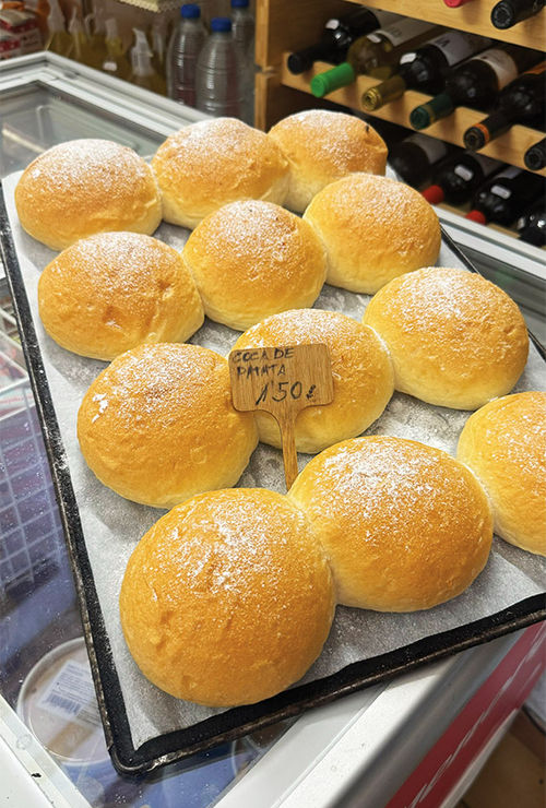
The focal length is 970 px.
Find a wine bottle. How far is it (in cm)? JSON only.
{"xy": [375, 55], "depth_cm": 132.5}
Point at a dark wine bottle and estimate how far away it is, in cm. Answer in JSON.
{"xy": [476, 82], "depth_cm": 123.2}
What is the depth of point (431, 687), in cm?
76.6
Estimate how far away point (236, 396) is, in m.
0.865
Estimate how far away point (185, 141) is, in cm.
111.4
